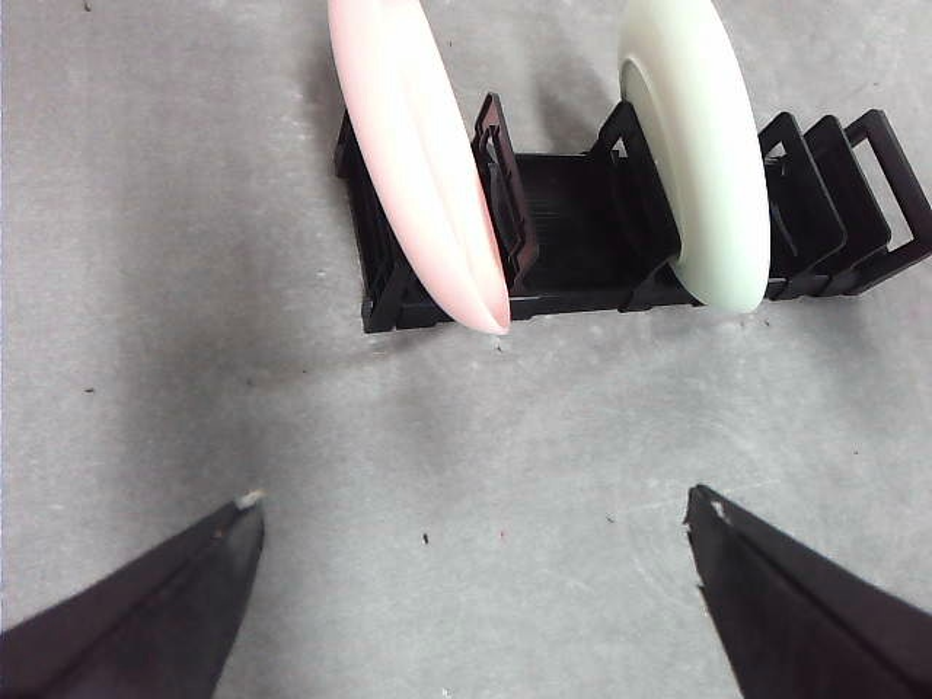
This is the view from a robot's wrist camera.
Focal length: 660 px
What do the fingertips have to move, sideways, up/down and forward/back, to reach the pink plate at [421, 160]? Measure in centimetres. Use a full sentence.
Reaching the pink plate at [421, 160] means the fingers travel 2.2cm to the left, 5.1cm up and 15.2cm forward.

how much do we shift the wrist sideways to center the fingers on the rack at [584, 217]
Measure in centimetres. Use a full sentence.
For the fingers to line up with the rack at [584, 217], the hand should shift 7.3cm to the right.

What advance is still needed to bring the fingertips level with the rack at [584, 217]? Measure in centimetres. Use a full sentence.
In the gripper's forward direction, the gap from the tips to the rack at [584, 217] measures 35.2cm.

